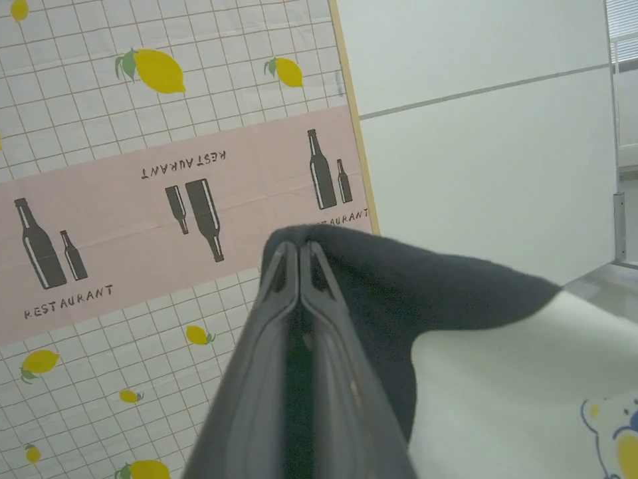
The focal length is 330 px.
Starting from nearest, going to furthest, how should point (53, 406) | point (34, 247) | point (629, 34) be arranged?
point (34, 247)
point (53, 406)
point (629, 34)

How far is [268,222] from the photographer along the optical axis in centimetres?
72.2

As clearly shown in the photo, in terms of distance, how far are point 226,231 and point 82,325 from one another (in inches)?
13.94

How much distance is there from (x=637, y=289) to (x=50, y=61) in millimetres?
2019

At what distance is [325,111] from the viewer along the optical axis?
28.57 inches

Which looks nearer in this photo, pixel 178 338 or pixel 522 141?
pixel 178 338

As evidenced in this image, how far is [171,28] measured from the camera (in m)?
0.582

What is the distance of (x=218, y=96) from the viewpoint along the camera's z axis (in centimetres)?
63.7

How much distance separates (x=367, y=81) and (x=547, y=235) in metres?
0.908

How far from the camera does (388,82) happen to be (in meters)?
0.944

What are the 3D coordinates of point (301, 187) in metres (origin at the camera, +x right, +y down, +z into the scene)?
(-0.042, -0.119, 0.738)

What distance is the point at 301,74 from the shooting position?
691 mm

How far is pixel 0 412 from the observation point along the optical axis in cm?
60.2

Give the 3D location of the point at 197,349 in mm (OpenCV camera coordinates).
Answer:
(-276, 249, 723)

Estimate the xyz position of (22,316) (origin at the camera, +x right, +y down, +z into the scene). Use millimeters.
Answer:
(-585, 154, 583)

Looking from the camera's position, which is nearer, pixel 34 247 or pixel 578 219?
pixel 34 247

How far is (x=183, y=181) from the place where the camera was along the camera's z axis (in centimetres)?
64.4

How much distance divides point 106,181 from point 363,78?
2.336 ft

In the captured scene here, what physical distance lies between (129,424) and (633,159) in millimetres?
3686

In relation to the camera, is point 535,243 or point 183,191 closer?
point 183,191

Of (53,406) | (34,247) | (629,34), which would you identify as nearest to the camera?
(34,247)

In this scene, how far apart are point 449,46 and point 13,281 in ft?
4.134

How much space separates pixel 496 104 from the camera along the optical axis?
1.101m
